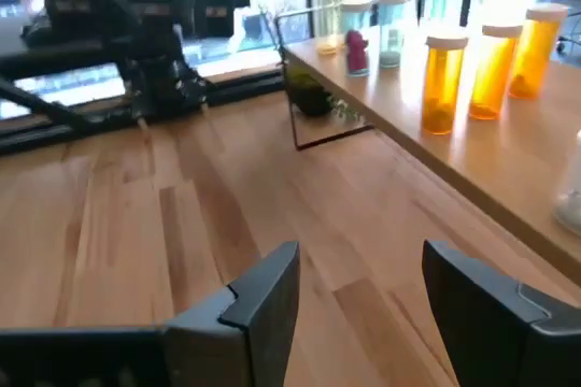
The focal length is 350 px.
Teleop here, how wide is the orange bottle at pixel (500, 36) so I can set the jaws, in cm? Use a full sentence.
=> To grasp the orange bottle at pixel (500, 36), the gripper must open about 1.9 centimeters.
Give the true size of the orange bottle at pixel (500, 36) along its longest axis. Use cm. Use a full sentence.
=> End to end, the orange bottle at pixel (500, 36) spans about 5.9 centimeters.
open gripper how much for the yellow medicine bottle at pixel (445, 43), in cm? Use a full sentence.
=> For the yellow medicine bottle at pixel (445, 43), the width is 2.0 centimeters.
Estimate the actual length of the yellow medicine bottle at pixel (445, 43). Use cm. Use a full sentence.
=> Based on the photo, the length of the yellow medicine bottle at pixel (445, 43) is estimated at 6.2 centimeters.
